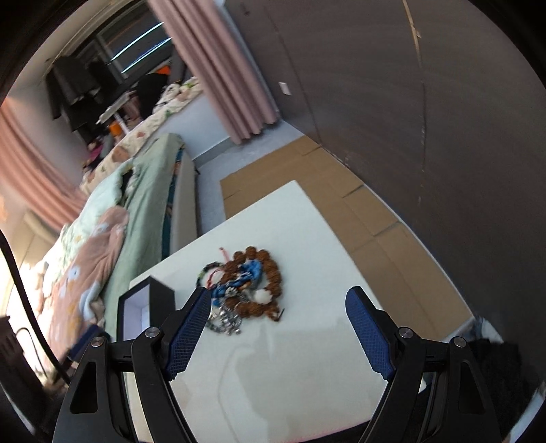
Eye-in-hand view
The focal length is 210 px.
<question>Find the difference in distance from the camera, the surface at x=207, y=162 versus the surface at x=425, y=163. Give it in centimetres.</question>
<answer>124.3</answer>
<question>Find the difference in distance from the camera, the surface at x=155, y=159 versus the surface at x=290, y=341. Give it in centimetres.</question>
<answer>75.3</answer>
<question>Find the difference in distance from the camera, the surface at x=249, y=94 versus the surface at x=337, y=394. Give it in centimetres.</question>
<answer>112.9</answer>
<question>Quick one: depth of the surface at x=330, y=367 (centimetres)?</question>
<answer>17.6</answer>
